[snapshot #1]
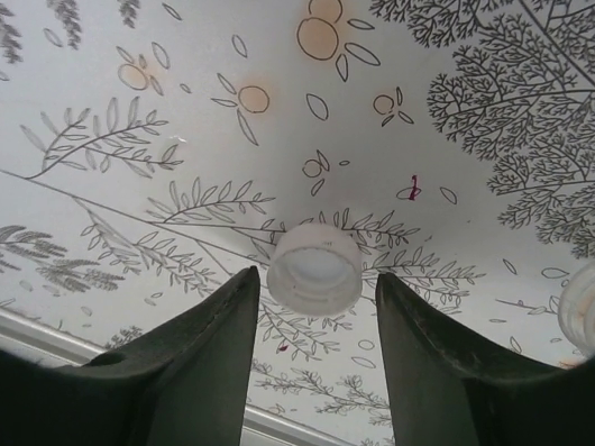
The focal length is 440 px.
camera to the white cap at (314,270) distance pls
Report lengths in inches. 5.7
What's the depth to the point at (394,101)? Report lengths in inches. 4.7
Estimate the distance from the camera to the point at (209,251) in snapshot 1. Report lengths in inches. 6.2
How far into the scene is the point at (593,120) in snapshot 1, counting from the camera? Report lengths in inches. 4.5
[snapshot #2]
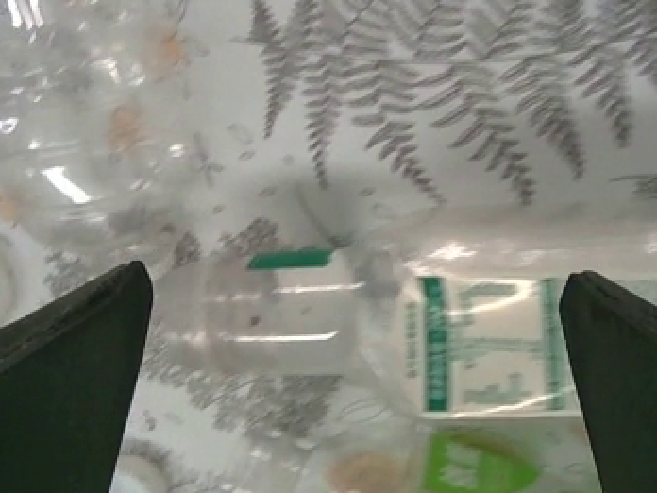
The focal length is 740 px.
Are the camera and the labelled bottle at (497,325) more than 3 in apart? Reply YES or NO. YES
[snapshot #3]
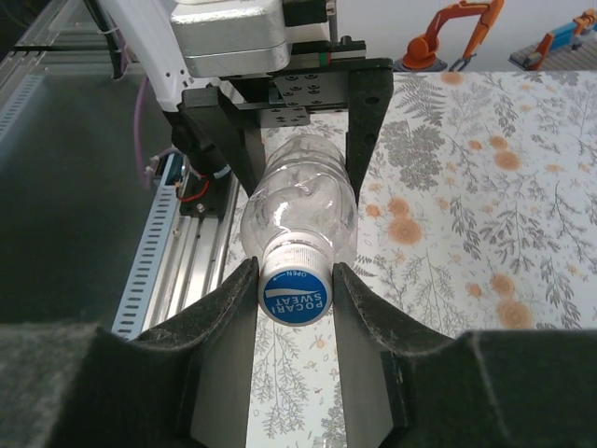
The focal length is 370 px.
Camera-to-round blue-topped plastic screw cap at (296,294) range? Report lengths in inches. 5.4
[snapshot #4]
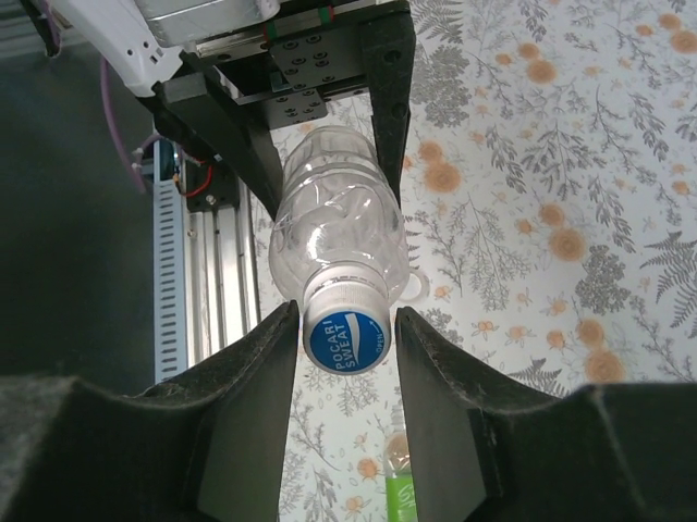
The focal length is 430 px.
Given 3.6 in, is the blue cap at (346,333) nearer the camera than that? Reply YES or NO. NO
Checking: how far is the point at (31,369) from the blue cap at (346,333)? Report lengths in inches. 22.1
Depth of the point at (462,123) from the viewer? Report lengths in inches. 23.0
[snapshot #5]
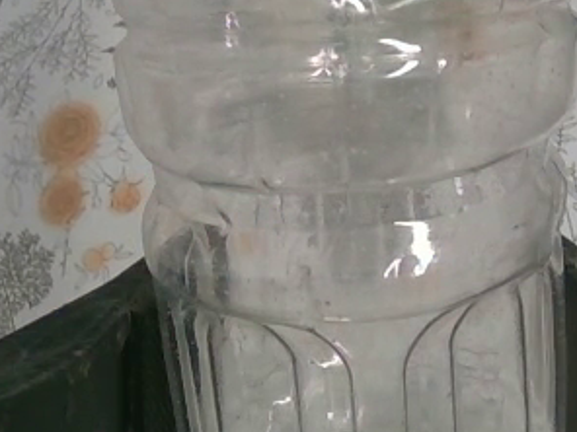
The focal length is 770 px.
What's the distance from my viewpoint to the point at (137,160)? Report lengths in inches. 17.7
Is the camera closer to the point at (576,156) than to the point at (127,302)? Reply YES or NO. NO
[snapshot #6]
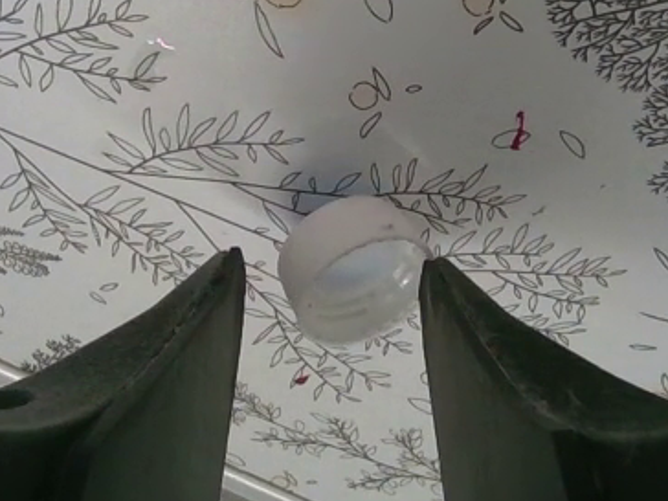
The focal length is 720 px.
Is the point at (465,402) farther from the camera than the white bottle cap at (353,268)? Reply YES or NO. NO
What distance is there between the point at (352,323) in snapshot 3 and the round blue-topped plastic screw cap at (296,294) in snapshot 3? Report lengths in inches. 1.7
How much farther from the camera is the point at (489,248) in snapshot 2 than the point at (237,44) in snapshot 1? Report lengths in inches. 3.7
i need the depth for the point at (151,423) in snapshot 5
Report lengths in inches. 4.4
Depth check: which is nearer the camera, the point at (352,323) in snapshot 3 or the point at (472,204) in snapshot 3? point at (352,323) in snapshot 3
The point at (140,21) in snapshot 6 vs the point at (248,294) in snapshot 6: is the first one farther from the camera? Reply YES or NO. NO
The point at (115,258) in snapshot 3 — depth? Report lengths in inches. 21.1
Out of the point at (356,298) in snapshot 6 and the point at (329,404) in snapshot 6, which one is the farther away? point at (329,404) in snapshot 6
